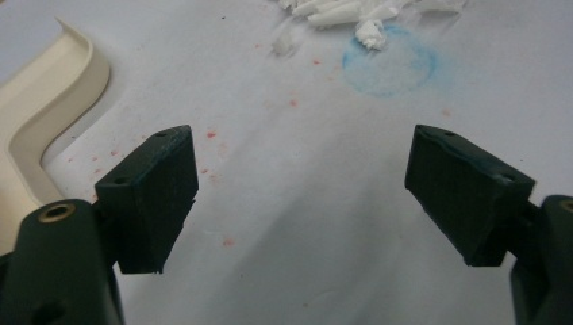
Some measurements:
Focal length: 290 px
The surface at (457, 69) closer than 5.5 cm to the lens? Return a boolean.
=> false
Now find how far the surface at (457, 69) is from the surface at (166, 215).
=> 14.0 cm
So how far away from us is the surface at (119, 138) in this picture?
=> 16.7 cm
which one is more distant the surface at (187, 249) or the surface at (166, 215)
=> the surface at (187, 249)
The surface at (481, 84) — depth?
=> 13.1 cm
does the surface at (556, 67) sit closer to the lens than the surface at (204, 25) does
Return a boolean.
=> true
